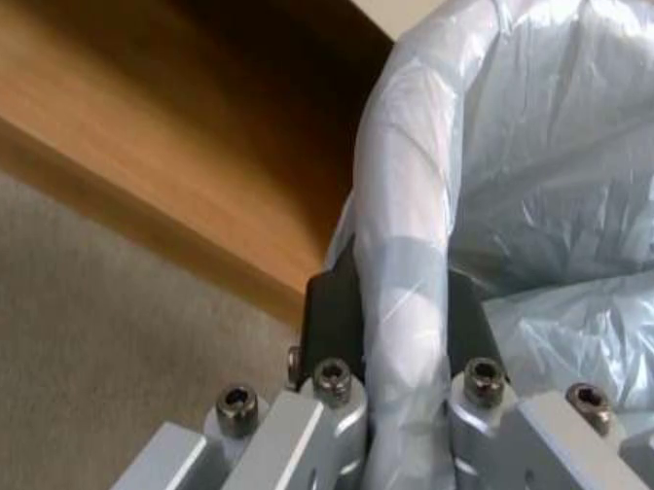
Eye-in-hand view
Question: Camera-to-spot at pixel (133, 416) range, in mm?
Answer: About 380 millimetres.

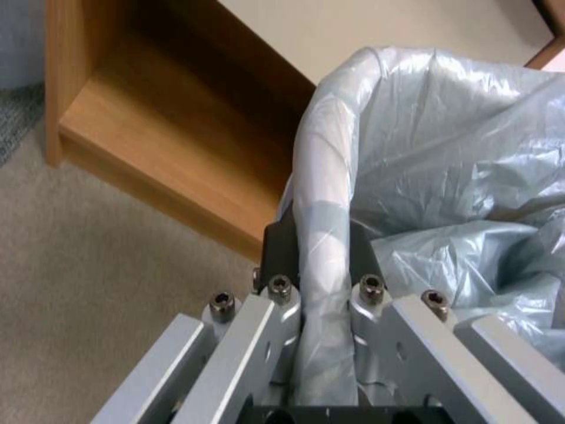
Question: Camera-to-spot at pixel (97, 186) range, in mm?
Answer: About 395 millimetres.

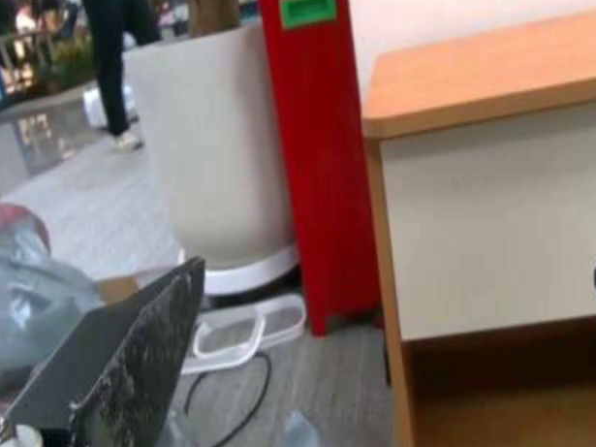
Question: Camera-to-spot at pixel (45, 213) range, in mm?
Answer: About 2410 millimetres.

